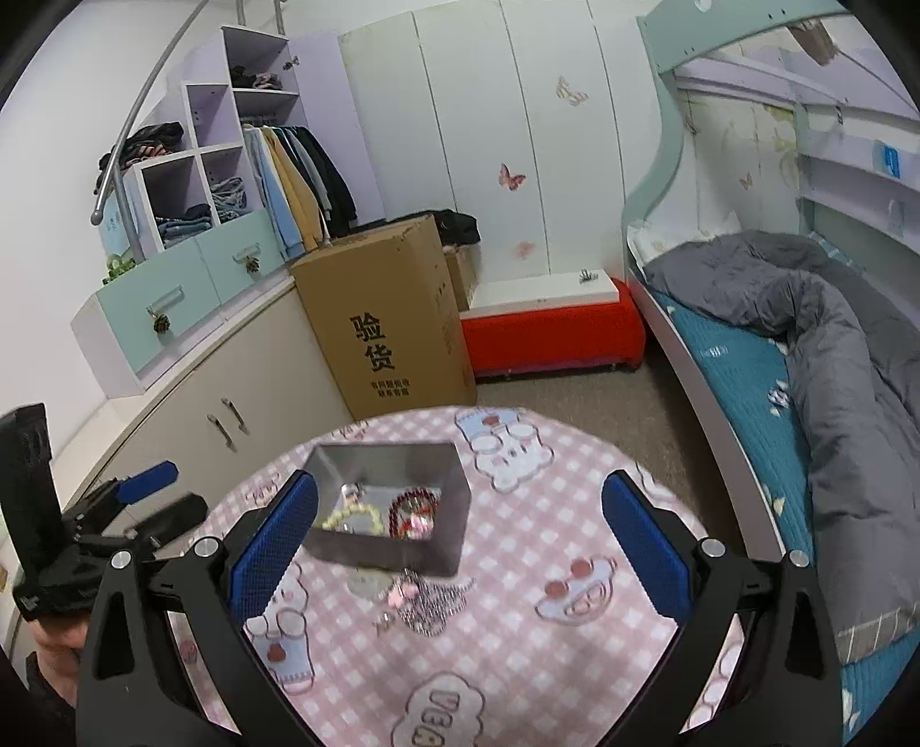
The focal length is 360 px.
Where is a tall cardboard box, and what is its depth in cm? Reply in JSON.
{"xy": [391, 322], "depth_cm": 111.3}
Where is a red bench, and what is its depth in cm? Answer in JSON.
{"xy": [552, 334], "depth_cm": 142.1}
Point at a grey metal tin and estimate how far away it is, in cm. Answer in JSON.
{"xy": [397, 546], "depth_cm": 22.7}
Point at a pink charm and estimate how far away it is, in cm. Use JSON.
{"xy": [397, 597], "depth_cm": 23.6}
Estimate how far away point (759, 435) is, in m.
0.554
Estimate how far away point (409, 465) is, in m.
0.315
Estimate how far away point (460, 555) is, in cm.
26.6
